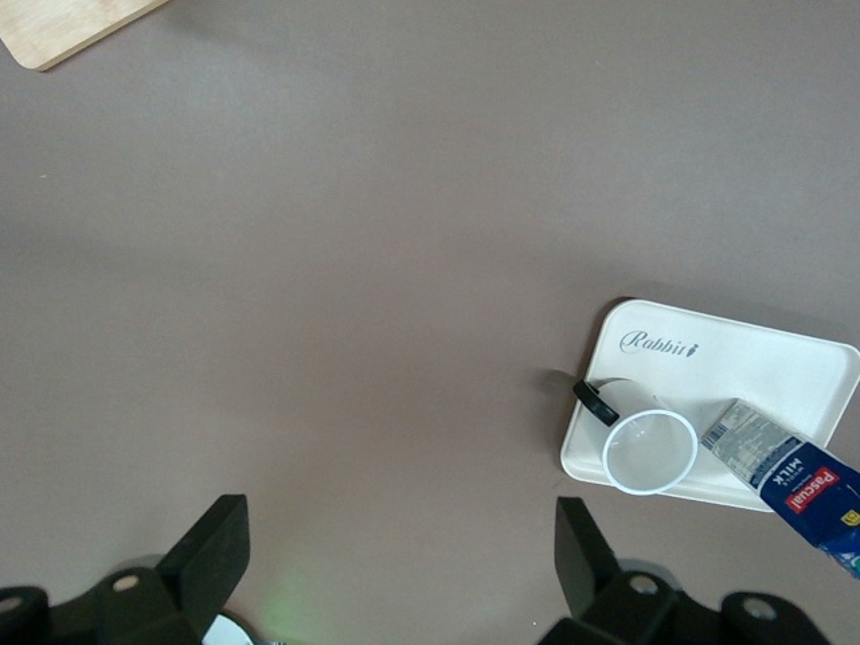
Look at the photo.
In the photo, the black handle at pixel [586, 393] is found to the right of the gripper.
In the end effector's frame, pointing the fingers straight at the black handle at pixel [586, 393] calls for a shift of 16.3 centimetres right and 3.4 centimetres down.
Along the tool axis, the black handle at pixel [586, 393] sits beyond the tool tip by 35.7 centimetres.
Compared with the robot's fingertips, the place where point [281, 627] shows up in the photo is lower.
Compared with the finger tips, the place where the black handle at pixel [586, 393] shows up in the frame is higher.
